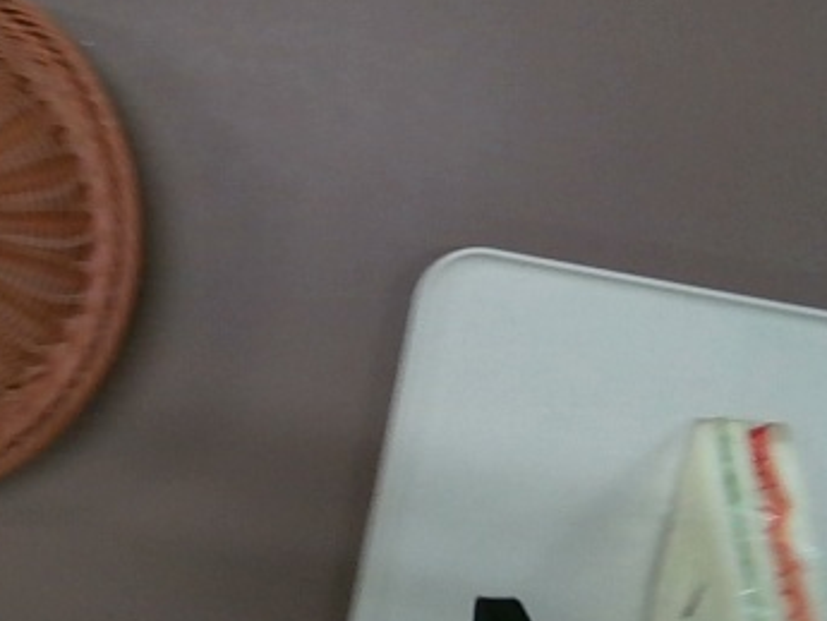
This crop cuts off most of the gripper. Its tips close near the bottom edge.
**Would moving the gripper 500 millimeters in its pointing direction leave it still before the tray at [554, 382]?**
Nope

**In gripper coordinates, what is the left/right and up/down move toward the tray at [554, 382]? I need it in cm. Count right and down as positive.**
17, 5

